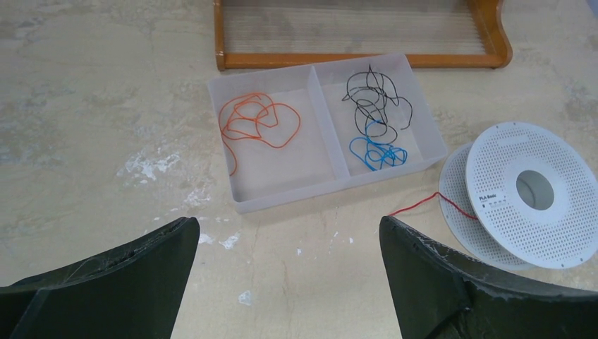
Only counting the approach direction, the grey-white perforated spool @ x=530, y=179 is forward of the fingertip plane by 19 centimetres.
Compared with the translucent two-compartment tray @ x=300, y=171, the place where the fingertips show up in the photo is lower.
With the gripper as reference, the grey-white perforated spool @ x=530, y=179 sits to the right.
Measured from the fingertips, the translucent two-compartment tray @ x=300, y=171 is 28 centimetres away.
